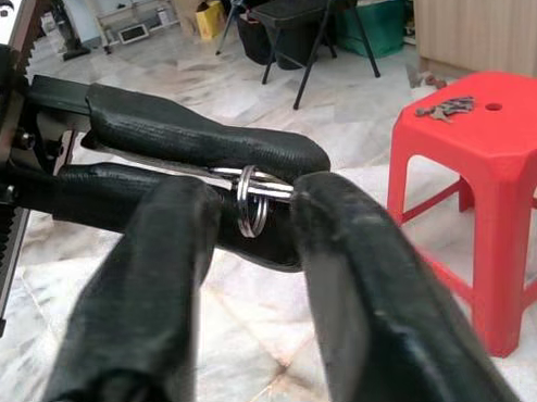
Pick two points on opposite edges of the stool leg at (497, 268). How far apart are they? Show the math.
Actual span ≈ 9.3 cm
Opposite edges: (474, 267), (524, 271)
Apparent span = sqrt((524 - 474)^2 + (271 - 267)^2) = 50 px
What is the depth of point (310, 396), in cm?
90.9
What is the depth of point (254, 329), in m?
1.081
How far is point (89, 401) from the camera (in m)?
0.064
